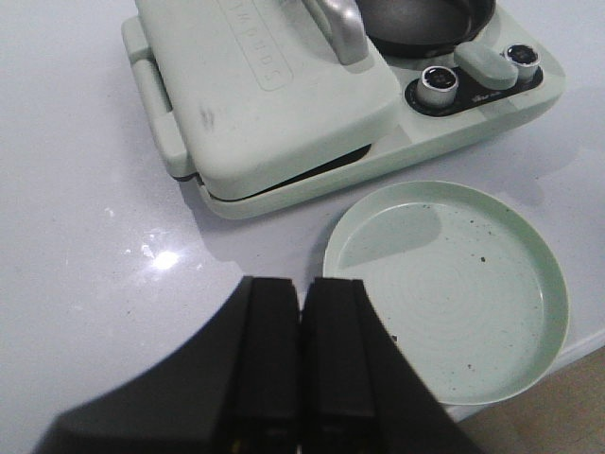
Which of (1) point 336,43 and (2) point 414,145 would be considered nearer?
(1) point 336,43

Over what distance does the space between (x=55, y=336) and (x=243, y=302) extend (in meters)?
0.319

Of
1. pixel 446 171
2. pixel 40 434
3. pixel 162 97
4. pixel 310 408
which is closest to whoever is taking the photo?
pixel 310 408

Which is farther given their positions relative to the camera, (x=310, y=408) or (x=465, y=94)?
(x=465, y=94)

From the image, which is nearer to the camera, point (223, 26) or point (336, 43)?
point (336, 43)

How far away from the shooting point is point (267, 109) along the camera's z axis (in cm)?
34.3

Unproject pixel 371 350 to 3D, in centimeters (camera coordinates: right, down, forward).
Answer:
(1.2, 2.6, 8.6)

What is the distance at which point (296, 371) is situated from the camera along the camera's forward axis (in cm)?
8.1

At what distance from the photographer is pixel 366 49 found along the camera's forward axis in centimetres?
34.7

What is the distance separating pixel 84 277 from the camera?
38.2 centimetres

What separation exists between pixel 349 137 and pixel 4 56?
43.5 cm

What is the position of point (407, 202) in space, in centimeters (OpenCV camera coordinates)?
(9.4, -0.4, 41.6)

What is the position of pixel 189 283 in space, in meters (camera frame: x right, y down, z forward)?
(-0.092, 0.061, 0.380)

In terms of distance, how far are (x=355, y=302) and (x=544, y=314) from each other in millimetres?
318

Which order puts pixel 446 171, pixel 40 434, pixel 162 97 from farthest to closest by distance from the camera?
pixel 446 171, pixel 162 97, pixel 40 434

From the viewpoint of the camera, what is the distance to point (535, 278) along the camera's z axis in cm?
37.7

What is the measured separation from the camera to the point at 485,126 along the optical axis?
0.408m

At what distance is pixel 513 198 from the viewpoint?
42.6 centimetres

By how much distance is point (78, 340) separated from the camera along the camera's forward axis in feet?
1.160

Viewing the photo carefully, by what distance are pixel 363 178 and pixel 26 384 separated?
11.75 inches

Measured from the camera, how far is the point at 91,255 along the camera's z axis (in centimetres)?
39.3

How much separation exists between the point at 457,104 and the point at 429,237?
0.118 meters

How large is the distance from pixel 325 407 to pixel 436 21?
48.7cm
